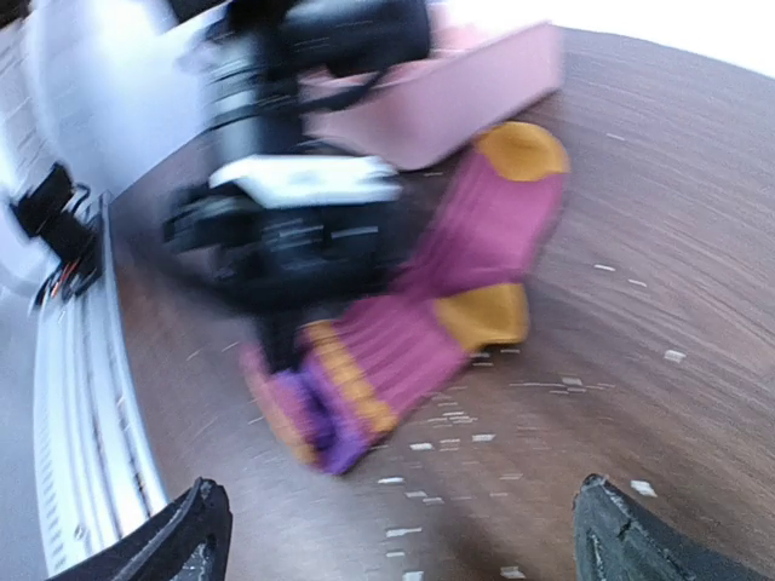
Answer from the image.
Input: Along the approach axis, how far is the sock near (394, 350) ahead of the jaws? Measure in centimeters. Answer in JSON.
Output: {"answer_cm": 12.1}
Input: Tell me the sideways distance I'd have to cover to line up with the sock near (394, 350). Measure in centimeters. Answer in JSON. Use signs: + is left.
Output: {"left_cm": 0.2}
